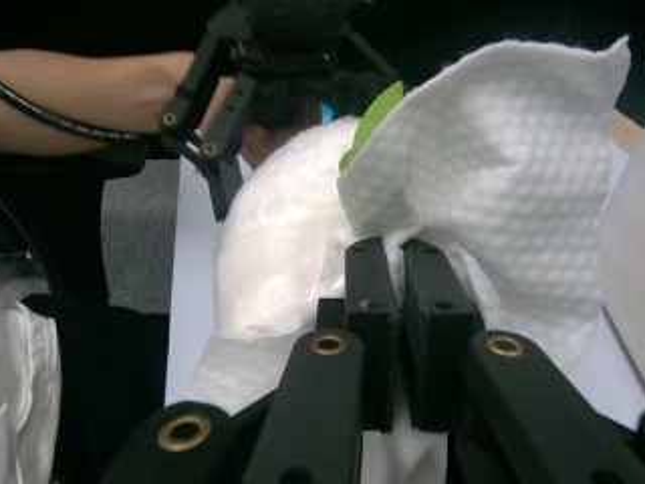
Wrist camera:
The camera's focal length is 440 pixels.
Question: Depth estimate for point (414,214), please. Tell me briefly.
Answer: 4.3in.

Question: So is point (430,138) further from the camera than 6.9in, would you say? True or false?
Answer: false

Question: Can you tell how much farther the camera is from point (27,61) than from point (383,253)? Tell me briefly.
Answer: About 10.6in.

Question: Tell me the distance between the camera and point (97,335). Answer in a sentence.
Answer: It's roughly 15.7in from the lens.

